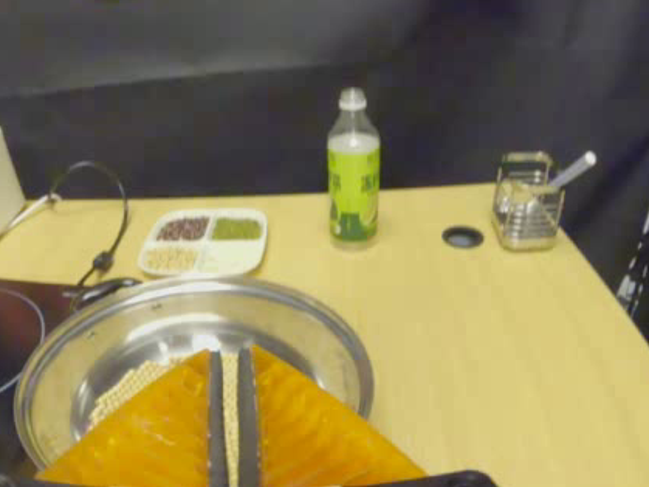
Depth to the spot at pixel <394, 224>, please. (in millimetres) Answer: Roughly 707 millimetres from the viewpoint.
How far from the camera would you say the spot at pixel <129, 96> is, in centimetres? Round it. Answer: It's roughly 80 centimetres from the lens.
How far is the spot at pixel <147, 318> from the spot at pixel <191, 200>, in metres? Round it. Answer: That's roughly 0.38 metres.
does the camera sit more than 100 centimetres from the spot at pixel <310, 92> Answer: no
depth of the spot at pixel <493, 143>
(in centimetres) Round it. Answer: That's 89 centimetres.
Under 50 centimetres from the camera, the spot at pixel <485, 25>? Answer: no
